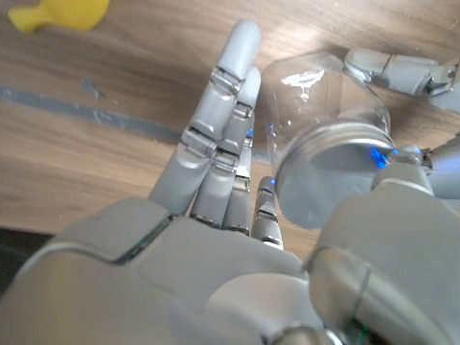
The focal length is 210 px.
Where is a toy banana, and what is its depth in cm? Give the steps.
Position in the image: (60, 12)
Opposite edges: (8, 16), (104, 15)
Apparent span = √((104 - 8)² + (16 - 15)²) = 96 px
Actual span ≈ 8.3 cm
Depth = focal length · actual span / apparent span = 210 · 8.3 / 96 = 18.2 cm
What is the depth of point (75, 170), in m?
0.270
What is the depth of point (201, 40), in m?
0.191
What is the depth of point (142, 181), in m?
0.282
